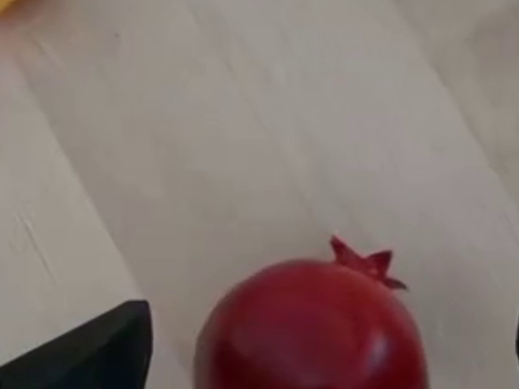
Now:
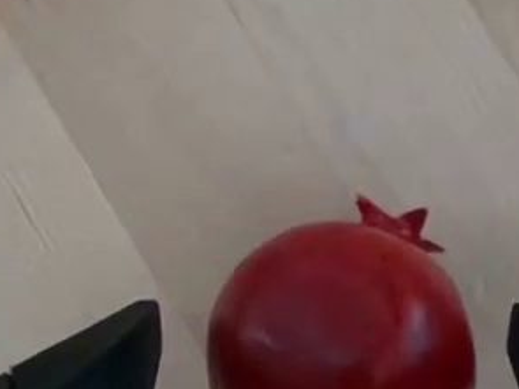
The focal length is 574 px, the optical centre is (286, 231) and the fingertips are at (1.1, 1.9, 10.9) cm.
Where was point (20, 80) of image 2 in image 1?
[35, 123]
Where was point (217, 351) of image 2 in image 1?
[202, 372]
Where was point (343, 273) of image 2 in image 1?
[316, 304]
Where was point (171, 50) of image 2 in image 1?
[172, 101]
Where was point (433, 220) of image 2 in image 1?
[397, 262]
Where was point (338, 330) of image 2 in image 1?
[309, 354]
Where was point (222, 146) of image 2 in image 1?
[213, 189]
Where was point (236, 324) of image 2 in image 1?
[220, 349]
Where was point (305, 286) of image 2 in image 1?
[283, 314]
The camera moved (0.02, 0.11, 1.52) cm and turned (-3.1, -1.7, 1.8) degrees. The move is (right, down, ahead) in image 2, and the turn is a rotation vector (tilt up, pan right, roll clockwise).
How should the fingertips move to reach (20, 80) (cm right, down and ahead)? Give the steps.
In image 1: (35, 123)
Lens distortion: small
Corrected for the turn = (35, 123) rotated by (3.1, 1.7, -1.8) degrees = (49, 100)
Shift in x = 49 - 20 = 29 px
Pixels from centre = 49 - 286 = -237 px
Depth = (focal length * move right - pixels from centre * move ahead) / shift = (574 * 0.02 - (-237) * 1.52) / 29 = (11.48 - (-360.24)) / 29 = 371.72 / 29 = 12.8 cm
Right of the camera = (x - centre x) * depth / focal length = (20 - 286) * 12.8 / 574 = -5.9 cm
Down from the camera = (y - centre y) * depth / focal length = (80 - 231) * 12.8 / 574 = -3.4 cm
Offset = (right, down, depth) - fingertips = (-5.9, -3.4, 12.8) - (1.1, 1.9, 10.9) = (-7.0, -5.3, 1.9) cm
Between the fingers? no
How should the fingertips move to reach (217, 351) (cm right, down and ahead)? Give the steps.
In image 1: (202, 372)
Lens distortion: small
Corrected for the turn = (202, 372) rotated by (3.1, 1.7, -1.8) degrees = (224, 341)
Shift in y = 341 - 351 = -10 px
Pixels from centre = 341 - 231 = 110 px
Depth = (focal length * move down - pixels from centre * move ahead) / shift = (574 * 0.11 - 110 * 1.52) / (-10) = (63.14 - 167.2) / (-10) = -104.06 / (-10) = 10.4 cm
Right of the camera = (x - centre x) * depth / focal length = (217 - 286) * 10.4 / 574 = -1.3 cm
Down from the camera = (y - centre y) * depth / focal length = (351 - 231) * 10.4 / 574 = 2.2 cm
Offset = (right, down, depth) - fingertips = (-1.3, 2.2, 10.4) - (1.1, 1.9, 10.9) = (-2.4, 0.3, -0.5) cm
Between the fingers? maybe
